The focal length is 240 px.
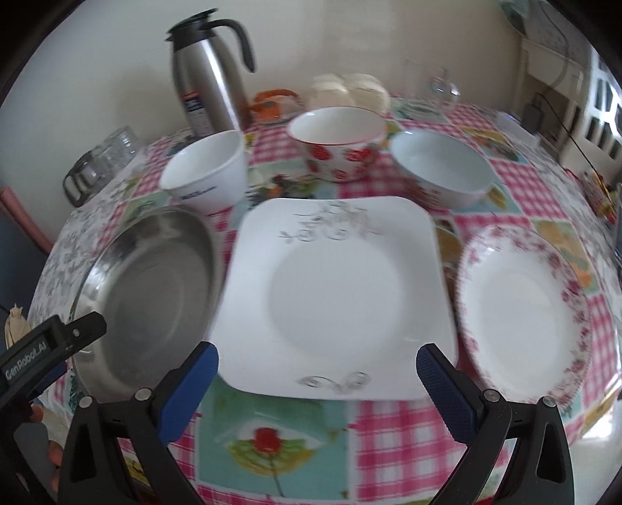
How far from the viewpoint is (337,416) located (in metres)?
0.145

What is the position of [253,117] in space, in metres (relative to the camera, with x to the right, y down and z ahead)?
(-0.130, -0.328, 0.409)

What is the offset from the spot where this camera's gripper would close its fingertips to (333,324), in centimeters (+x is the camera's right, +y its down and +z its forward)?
(1.2, 0.1, 4.6)

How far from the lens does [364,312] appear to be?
177mm

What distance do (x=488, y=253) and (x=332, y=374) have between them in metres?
0.176

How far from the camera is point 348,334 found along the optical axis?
16.9cm

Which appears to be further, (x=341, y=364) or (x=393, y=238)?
(x=393, y=238)

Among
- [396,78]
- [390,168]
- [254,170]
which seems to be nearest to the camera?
[390,168]

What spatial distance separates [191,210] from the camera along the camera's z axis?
22.7cm

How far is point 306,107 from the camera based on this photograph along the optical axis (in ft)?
1.092

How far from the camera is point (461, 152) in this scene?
0.694ft

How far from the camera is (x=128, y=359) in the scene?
18.0 cm

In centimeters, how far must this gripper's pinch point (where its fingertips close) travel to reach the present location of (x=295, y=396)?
4.1

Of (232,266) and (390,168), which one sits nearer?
(232,266)

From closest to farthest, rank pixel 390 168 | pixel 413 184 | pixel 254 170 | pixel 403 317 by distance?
pixel 403 317
pixel 413 184
pixel 390 168
pixel 254 170

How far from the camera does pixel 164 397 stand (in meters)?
0.061

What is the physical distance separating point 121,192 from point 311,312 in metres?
0.490

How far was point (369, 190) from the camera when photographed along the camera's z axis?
0.829 ft

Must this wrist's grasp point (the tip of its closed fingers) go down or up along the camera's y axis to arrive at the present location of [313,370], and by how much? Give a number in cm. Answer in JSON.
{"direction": "down", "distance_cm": 2.9}

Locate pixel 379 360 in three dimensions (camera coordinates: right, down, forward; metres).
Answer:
(0.044, 0.060, 0.153)

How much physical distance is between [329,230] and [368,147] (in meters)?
0.096

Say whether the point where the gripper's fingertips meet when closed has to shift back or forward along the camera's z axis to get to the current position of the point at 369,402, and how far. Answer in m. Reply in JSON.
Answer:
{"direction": "forward", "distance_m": 0.019}

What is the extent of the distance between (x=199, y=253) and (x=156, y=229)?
0.273ft

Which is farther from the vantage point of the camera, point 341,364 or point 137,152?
point 137,152

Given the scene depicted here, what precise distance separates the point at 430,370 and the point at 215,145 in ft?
1.090

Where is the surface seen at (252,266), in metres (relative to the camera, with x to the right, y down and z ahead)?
(-0.053, -0.007, 0.198)

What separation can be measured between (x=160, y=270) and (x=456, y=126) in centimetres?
53.3
